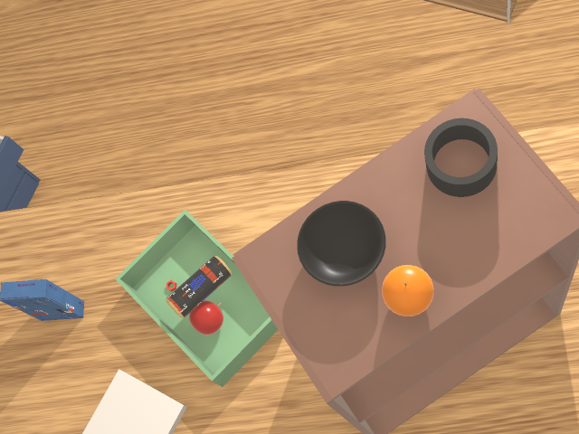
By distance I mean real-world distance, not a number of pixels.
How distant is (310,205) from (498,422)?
65.8 cm

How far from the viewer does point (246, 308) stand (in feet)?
6.010

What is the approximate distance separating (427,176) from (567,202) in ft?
0.625

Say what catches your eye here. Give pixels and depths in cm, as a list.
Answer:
- box [42,299]: 175.1 cm
- can [198,287]: 176.1 cm

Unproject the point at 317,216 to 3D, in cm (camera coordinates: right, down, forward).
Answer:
(3.8, -0.1, 124.3)

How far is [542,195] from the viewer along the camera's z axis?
1215 millimetres

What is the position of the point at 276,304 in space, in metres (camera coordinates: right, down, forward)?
(-0.018, 0.120, 1.241)

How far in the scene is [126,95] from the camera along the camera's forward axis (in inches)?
120.43

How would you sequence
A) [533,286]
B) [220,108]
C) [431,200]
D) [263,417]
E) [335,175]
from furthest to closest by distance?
[220,108] → [335,175] → [263,417] → [533,286] → [431,200]

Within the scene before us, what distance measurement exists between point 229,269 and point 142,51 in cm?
153.5

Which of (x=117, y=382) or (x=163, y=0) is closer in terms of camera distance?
(x=117, y=382)

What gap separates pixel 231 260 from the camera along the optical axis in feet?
6.144

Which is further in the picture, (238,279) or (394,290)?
(238,279)

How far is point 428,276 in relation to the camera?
3.834ft

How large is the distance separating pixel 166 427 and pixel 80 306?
32.5 centimetres

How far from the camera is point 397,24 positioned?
2.938 metres

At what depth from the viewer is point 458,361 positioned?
1706 mm

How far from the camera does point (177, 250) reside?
1.905 metres
